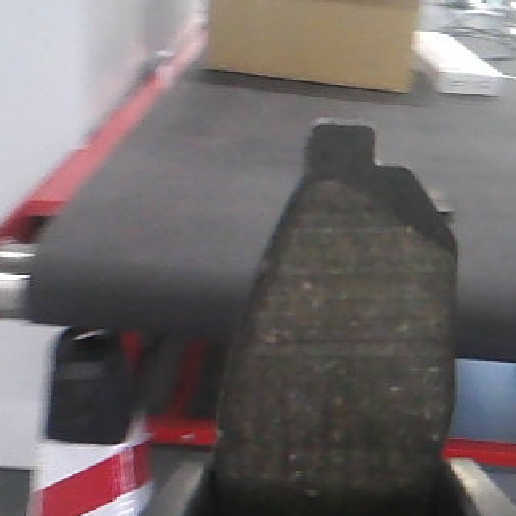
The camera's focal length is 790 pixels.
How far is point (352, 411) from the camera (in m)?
0.11
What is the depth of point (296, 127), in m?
1.38
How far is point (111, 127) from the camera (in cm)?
128.6
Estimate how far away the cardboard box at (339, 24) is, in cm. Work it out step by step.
Physical size ≈ 42.2 cm
Opposite edges: (210, 14), (412, 30)
Size in the image = √((412 − 210)² + (30 − 14)²) = 203 px
Depth = focal length × physical size ÷ size in the image = 790 × 42.2 ÷ 203 = 164.2 cm
